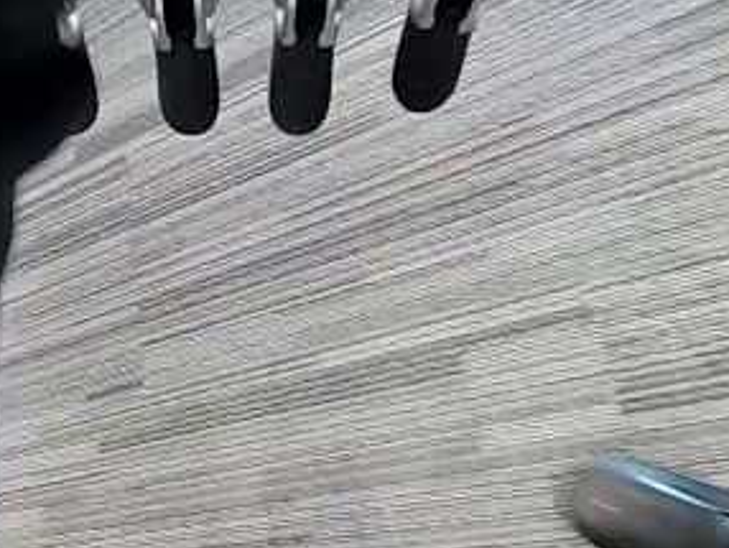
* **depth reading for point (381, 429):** 0.69 m
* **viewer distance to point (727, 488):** 0.60 m
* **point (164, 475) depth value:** 0.77 m
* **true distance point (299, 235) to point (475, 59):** 0.21 m
